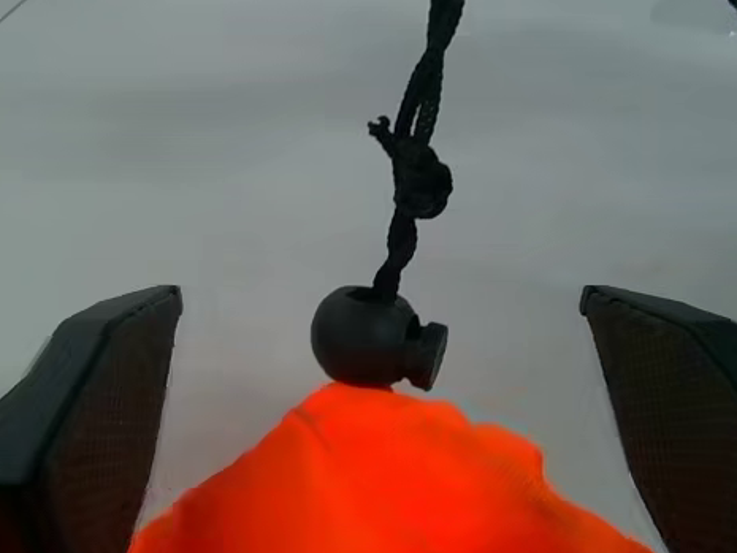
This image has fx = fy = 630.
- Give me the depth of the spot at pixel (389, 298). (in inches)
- about 3.9 inches
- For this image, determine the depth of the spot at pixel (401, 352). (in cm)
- about 9.4 centimetres
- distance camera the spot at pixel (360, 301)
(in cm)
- about 9.6 centimetres
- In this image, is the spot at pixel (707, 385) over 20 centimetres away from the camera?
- no
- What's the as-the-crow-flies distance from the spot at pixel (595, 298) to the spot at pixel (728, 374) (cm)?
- about 3.4 centimetres
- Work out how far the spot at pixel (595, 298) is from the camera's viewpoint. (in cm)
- about 10.5 centimetres
